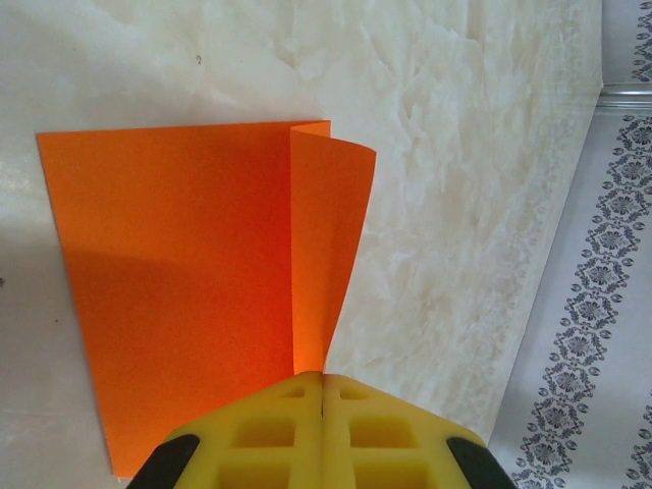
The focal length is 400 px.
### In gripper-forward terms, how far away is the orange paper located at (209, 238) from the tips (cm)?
4.3

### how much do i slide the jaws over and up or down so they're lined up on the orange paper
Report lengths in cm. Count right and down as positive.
-3.5, -2.0

